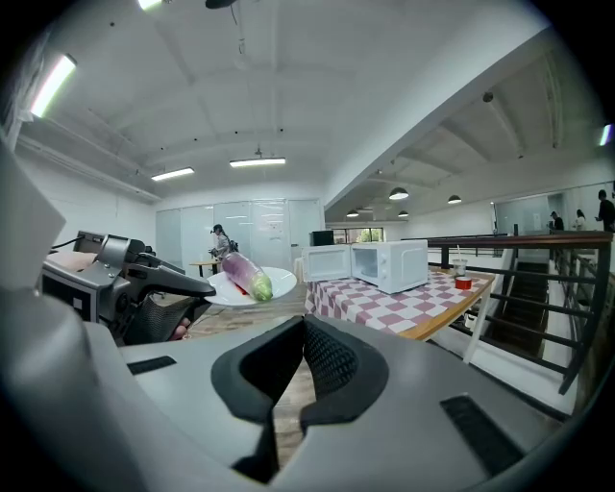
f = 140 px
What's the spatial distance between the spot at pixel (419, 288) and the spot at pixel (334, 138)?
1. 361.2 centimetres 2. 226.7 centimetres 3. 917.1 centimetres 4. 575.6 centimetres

1.

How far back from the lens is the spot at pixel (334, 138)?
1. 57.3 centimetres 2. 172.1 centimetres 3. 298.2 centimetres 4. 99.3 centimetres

3.

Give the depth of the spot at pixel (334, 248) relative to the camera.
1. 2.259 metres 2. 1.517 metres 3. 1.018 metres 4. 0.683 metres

3.

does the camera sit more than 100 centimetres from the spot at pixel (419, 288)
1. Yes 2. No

2.

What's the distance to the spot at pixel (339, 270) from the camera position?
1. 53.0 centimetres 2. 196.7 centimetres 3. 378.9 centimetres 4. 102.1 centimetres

4.

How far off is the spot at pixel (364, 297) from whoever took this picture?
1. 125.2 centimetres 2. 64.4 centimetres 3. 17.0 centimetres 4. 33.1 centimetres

2.

